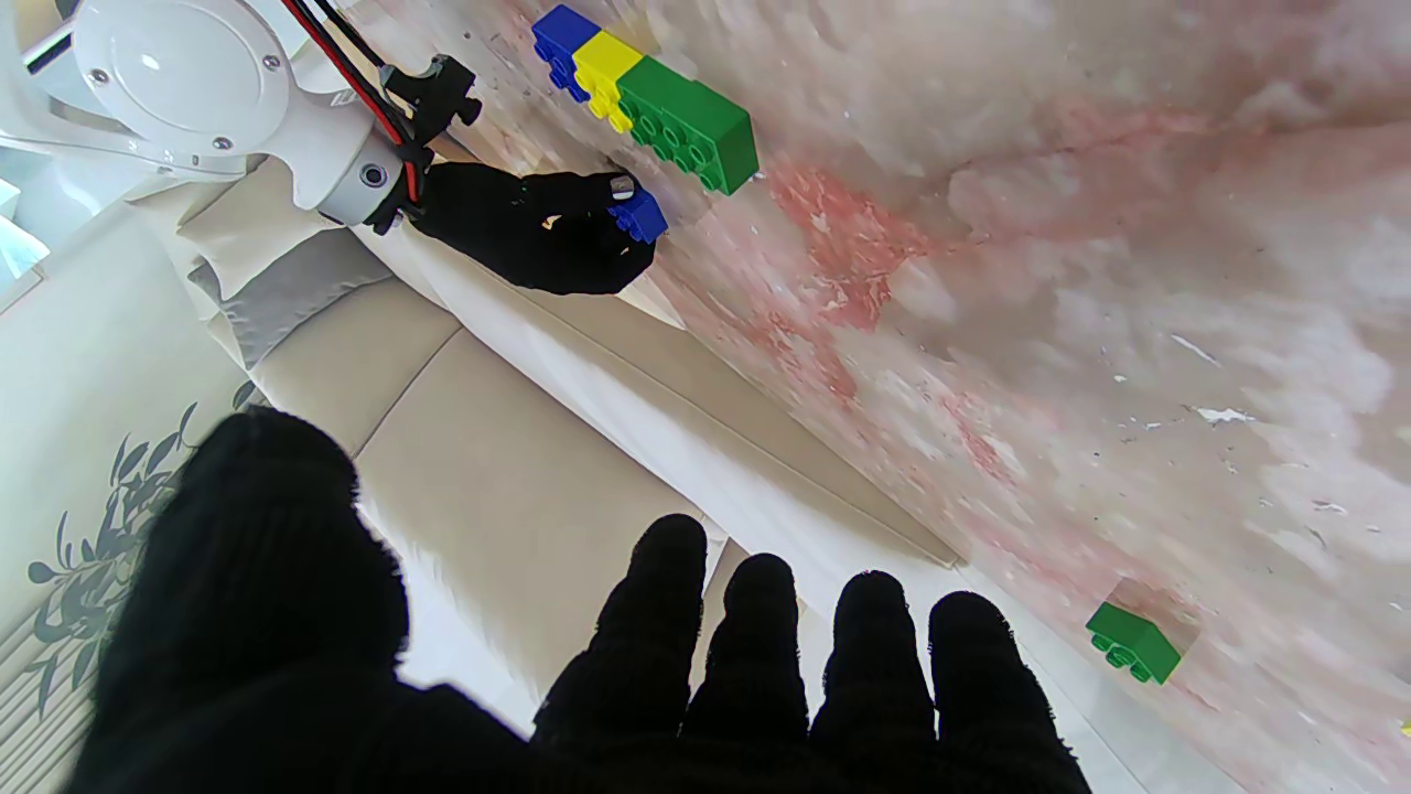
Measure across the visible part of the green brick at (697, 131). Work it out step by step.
True size ≈ 6.9 cm
Edges: (618, 80), (757, 169)
Size in the image = sqrt((757 - 618)^2 + (169 - 80)^2) = 165 px
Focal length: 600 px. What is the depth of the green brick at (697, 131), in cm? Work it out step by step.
Distance from the camera = focal length * true size / size in the image = 600 * 6.9 / 165 = 25.1 cm
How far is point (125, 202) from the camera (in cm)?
88.6
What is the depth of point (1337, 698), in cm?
24.0
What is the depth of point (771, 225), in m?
0.29
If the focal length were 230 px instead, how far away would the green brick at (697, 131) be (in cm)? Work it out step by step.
Distance from the camera = focal length * true size / size in the image = 230 * 6.9 / 165 = 9.6 cm
